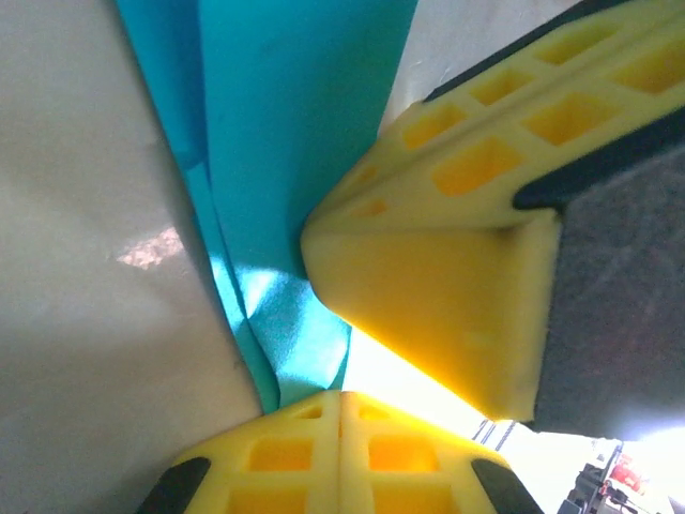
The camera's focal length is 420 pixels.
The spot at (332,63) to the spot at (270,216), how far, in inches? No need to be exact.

Approx. 1 in

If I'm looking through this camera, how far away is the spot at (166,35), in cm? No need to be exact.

Approx. 5 cm

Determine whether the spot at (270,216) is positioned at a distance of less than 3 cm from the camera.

Nope

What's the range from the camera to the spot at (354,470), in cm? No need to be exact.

Approx. 6 cm

